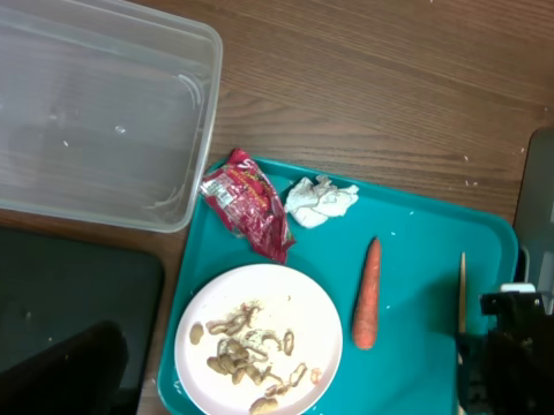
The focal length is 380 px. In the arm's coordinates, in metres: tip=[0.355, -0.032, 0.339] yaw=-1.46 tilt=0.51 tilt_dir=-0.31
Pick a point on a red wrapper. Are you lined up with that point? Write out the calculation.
Red wrapper: pixel (238, 190)
Where the gripper would land: (236, 239)
Error right in the picture ≈ 0.001 m
Error up in the picture ≈ 0.053 m
Picture right, in the arm's axes = (cos(yaw), sin(yaw)) = (cos(-1.46), sin(-1.46)) = (0.111, -0.994)
Picture up, in the arm's axes = (-sin(yaw), cos(yaw)) = (0.994, 0.111)
Move = error right · picture right + error up · picture up = 0.001 · (0.111, -0.994) + 0.053 · (0.994, 0.111) = (0.053, 0.005) m
Goal = tip + move = (0.355, -0.032) + (0.053, 0.005) = (0.408, -0.027) m
Distance to move = √(0.053² + 0.005²) = 0.053 m
Lined up (within 0.02 m)? 0.053 ≥ 0.02, so no
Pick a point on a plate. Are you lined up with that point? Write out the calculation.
Plate: pixel (271, 286)
Where the gripper would land: (236, 239)
Error right in the picture ≈ 0.040 m
Error up in the picture ≈ -0.054 m
Picture right, in the arm's axes = (cos(yaw), sin(yaw)) = (cos(-1.46), sin(-1.46)) = (0.111, -0.994)
Picture up, in the arm's axes = (-sin(yaw), cos(yaw)) = (0.994, 0.111)
Move = error right · picture right + error up · picture up = 0.040 · (0.111, -0.994) + (-0.054) · (0.994, 0.111) = (-0.049, -0.046) m
Goal = tip + move = (0.355, -0.032) + (-0.049, -0.046) = (0.306, -0.078) m
Distance to move = √((-0.049)² + (-0.046)²) = 0.067 m
Lined up (within 0.02 m)? 0.067 ≥ 0.02, so no
